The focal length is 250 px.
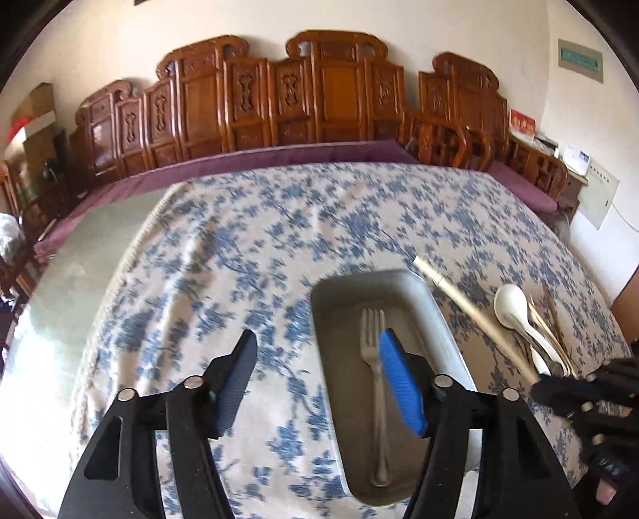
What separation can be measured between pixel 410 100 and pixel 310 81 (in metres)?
0.56

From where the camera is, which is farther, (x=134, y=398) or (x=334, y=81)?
(x=334, y=81)

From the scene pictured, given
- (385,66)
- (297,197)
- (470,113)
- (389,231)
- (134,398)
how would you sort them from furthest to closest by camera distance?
1. (470,113)
2. (385,66)
3. (297,197)
4. (389,231)
5. (134,398)

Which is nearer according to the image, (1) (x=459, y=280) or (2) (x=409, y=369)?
(2) (x=409, y=369)

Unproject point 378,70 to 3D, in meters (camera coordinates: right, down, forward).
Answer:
(0.305, -1.037, 0.923)

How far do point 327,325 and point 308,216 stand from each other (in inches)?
8.69

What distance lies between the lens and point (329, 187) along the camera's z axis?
0.50 meters

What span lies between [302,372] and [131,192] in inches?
45.11

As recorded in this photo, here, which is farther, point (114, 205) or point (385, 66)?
point (385, 66)

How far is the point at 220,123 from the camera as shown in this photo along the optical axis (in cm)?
100.1

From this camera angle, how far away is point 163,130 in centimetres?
95.8

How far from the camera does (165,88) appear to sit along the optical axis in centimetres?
83.2

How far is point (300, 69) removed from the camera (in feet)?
2.97

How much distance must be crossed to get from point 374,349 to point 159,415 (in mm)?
212

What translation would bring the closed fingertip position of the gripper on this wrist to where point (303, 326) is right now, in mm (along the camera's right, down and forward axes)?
(-17, 26, 137)

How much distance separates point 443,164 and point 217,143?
3.489 feet

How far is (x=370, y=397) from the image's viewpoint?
8.17 inches

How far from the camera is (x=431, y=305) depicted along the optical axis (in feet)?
0.74

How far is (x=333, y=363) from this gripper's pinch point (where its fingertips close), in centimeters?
11.9

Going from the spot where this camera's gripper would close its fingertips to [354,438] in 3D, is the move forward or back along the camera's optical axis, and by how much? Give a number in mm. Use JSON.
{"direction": "forward", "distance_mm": 48}

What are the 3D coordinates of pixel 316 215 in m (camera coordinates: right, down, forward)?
(-0.005, -0.098, 0.421)

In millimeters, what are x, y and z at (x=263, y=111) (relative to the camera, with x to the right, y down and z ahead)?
(-275, -787, 1003)

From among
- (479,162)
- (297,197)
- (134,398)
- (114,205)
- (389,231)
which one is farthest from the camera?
(479,162)

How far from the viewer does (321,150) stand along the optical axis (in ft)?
3.32

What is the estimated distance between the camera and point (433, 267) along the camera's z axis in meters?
0.33

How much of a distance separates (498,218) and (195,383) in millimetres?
605

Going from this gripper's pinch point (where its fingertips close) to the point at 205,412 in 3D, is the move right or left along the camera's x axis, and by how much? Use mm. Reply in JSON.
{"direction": "left", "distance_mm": 39}
